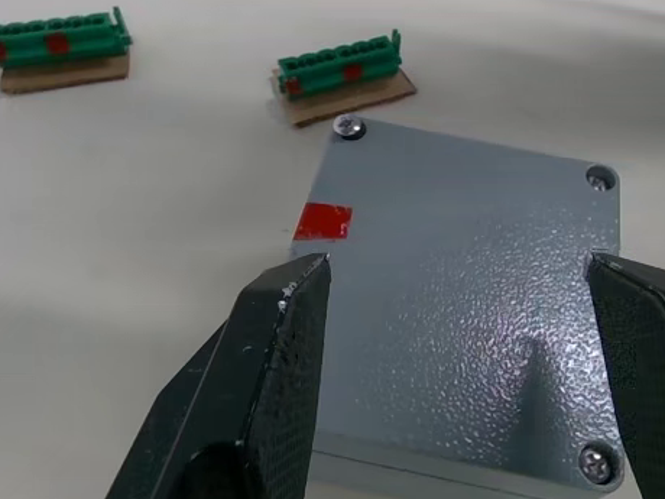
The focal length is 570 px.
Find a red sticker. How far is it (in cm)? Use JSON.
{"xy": [323, 220], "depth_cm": 13.2}
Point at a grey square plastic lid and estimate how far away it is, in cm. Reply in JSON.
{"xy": [464, 360], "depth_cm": 11.4}
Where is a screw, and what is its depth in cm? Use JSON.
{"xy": [596, 465], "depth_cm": 10.2}
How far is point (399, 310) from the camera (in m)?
0.119
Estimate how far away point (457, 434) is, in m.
0.104
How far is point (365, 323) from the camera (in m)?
0.116
